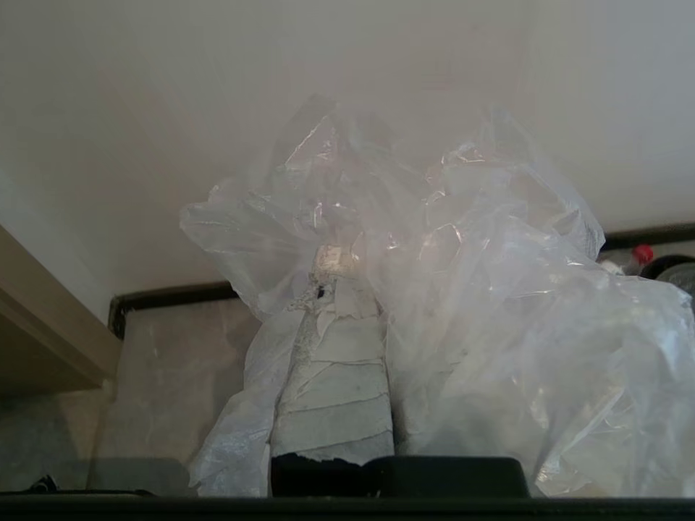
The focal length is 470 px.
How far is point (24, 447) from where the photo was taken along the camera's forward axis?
28.67 inches

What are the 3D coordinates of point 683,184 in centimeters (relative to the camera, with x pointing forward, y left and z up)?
(79.2, -55.5, 12.6)

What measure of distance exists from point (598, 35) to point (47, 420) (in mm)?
965

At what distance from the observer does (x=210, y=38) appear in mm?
492

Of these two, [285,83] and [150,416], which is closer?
[285,83]

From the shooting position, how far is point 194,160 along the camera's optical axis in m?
0.618

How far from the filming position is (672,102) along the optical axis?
64.5cm

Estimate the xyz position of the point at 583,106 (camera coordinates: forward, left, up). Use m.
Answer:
(0.628, -0.310, 0.204)

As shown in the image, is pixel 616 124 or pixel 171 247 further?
pixel 171 247

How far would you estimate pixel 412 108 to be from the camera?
59.8 centimetres

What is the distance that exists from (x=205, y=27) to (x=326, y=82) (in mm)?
145

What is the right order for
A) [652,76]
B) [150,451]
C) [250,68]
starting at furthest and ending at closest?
[150,451], [652,76], [250,68]

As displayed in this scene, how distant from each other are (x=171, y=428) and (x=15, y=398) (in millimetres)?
286

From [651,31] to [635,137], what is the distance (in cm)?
17.3

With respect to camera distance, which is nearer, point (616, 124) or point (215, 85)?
point (215, 85)

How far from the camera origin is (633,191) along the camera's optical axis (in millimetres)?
788

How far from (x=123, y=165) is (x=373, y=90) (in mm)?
339

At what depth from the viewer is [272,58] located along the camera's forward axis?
0.519 meters

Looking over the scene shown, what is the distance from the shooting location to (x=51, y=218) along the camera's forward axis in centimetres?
67.1

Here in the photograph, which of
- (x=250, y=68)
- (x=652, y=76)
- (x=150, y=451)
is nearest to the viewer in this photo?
(x=250, y=68)

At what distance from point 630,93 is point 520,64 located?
17.4 centimetres

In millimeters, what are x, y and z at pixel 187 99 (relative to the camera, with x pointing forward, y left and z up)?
(545, 188, 189)

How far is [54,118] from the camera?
54.1 cm
